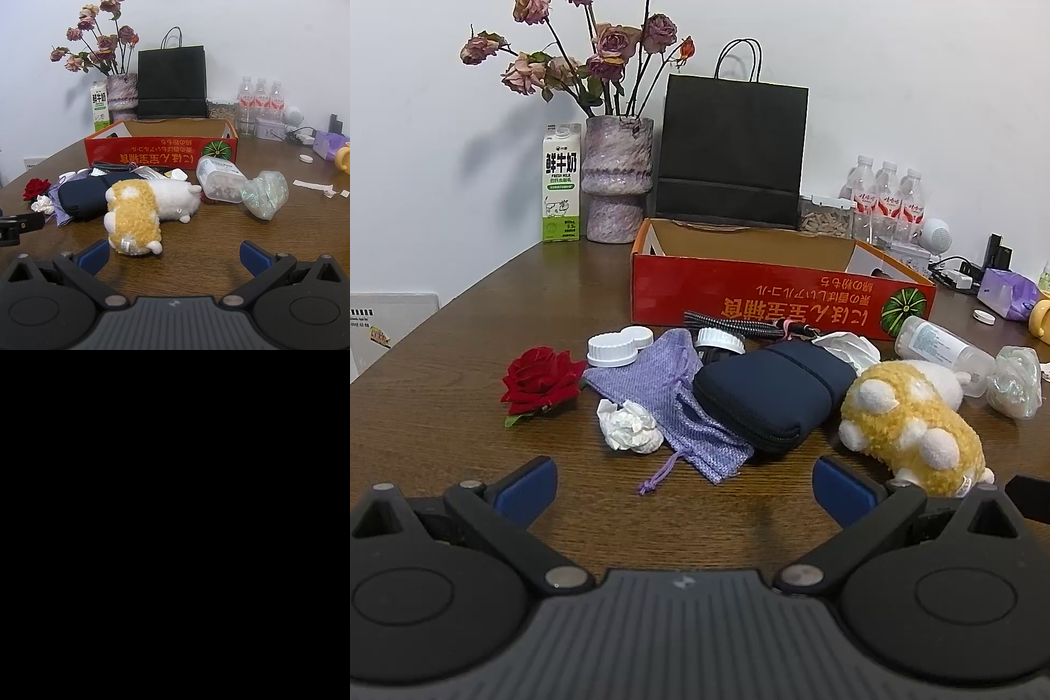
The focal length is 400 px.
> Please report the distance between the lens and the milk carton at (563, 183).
27.2 inches
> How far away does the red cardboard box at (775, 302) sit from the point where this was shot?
14.9 inches
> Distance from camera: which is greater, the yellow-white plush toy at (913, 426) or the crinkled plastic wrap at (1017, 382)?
the crinkled plastic wrap
